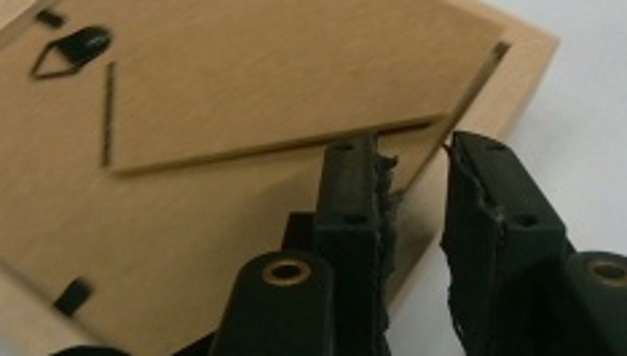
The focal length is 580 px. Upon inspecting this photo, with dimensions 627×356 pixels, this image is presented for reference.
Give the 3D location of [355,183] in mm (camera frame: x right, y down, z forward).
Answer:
(6, 1, 87)

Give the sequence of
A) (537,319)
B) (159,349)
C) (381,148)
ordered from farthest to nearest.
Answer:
(381,148) → (159,349) → (537,319)

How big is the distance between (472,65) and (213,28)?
61mm

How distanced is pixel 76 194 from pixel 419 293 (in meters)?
0.078

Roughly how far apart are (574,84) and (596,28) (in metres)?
0.024

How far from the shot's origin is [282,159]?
12.4 cm

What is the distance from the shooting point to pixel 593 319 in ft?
0.202

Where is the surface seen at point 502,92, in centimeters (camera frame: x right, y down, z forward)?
(4.3, -1.9, 12.7)

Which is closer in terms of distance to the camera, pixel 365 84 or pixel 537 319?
pixel 537 319

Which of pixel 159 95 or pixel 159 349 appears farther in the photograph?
pixel 159 95

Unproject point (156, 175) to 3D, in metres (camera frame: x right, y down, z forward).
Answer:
(-0.032, -0.001, 0.124)

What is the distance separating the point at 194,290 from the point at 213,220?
1.5 cm

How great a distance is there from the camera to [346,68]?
0.424ft

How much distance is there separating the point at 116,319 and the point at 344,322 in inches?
2.09

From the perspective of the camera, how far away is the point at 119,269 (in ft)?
0.377

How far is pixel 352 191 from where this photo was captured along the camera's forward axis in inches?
3.36

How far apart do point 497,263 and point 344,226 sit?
0.021 metres

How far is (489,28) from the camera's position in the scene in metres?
0.131

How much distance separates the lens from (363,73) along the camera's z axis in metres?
0.128

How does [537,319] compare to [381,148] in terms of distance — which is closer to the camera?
[537,319]

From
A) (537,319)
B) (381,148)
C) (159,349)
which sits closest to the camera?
(537,319)

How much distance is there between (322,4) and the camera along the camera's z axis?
139mm

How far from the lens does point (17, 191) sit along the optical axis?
0.124 m
